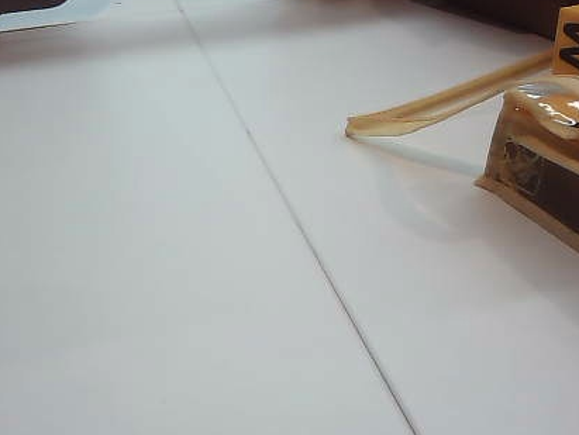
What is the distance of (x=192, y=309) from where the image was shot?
30.8cm

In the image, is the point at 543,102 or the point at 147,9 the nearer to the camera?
the point at 543,102

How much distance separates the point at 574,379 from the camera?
0.271 metres

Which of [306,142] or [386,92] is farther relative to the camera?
[386,92]

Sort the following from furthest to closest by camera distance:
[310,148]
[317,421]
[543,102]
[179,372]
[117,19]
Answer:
[117,19], [310,148], [543,102], [179,372], [317,421]

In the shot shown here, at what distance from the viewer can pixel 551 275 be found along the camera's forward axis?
0.327 metres

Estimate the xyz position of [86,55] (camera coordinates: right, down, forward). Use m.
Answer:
(-0.190, -0.152, 0.595)

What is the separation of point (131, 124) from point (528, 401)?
1.096 feet

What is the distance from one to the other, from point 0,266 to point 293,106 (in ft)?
0.819

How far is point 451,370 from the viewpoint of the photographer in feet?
0.903

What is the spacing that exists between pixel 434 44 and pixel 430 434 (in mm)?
429

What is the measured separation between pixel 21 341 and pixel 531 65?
44.4cm

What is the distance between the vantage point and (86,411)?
0.845 ft

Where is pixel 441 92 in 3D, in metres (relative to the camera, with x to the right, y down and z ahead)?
(0.116, -0.096, 0.502)

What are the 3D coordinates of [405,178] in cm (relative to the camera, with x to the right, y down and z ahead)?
(7.2, -2.5, 40.5)

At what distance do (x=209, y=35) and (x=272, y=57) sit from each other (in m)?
0.088

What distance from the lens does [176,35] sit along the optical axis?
0.633 metres

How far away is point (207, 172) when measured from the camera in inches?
16.36

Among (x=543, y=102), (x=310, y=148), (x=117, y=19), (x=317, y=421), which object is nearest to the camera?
(x=317, y=421)

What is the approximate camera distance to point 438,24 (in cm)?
63.9

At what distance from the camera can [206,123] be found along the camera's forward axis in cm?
47.4

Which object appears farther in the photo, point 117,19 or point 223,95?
point 117,19

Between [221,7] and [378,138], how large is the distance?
0.337 meters
